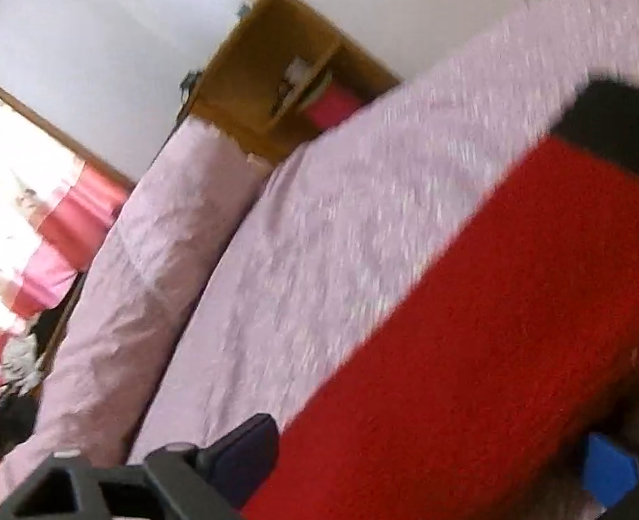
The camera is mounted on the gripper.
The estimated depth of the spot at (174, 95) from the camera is 268.1 cm.
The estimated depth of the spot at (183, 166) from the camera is 79.7 cm.
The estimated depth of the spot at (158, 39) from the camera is 261.6 cm.
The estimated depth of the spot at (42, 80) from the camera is 247.5 cm.
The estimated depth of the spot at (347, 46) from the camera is 188.8 cm.
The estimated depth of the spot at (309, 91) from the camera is 205.4 cm.
